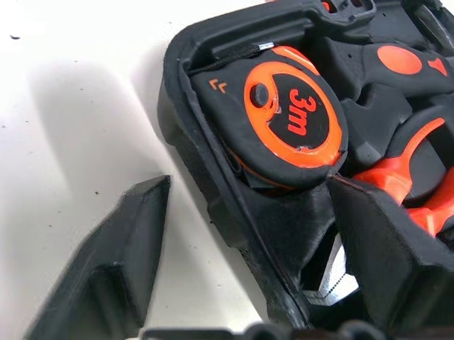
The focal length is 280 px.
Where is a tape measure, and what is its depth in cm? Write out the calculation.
Position in the image: (274, 112)
Edges: (241, 60), (320, 182)
Size in the image = sqrt((320 - 241)^2 + (182 - 60)^2) = 145 px
Physical size ≈ 5.4 cm
Depth = focal length * physical size / size in the image = 280 * 5.4 / 145 = 10.4 cm
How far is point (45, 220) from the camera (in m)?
0.089
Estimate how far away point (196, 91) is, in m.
0.095
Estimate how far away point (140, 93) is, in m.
0.112
